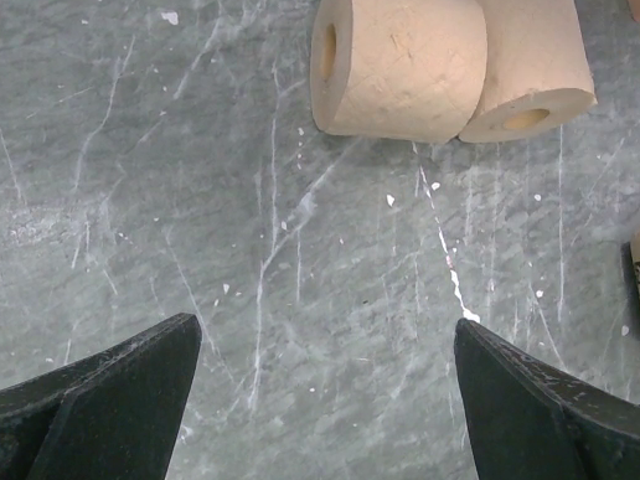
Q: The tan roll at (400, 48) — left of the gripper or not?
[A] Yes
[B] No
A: B
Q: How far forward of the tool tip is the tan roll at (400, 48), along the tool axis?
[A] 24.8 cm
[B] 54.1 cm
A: A
